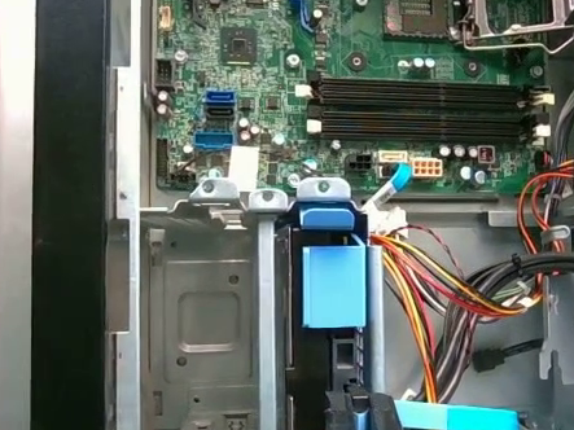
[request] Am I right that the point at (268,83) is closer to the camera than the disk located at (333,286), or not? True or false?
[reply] False
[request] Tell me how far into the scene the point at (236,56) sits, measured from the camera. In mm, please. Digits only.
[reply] 312
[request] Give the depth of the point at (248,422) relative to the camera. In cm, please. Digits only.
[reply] 29.7
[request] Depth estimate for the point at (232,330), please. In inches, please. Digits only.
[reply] 12.5
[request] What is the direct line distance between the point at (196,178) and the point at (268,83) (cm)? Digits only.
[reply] 7.2
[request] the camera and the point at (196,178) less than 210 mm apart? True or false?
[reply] False
